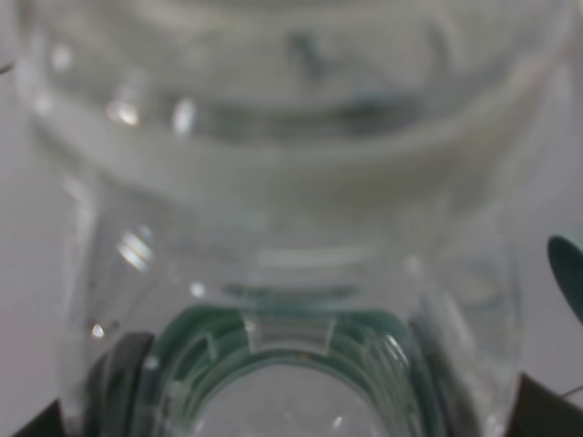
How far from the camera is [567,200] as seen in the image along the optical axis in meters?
0.380

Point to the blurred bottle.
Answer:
(291,182)

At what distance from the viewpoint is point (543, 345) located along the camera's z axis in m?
0.386

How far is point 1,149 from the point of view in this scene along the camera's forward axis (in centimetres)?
33.7
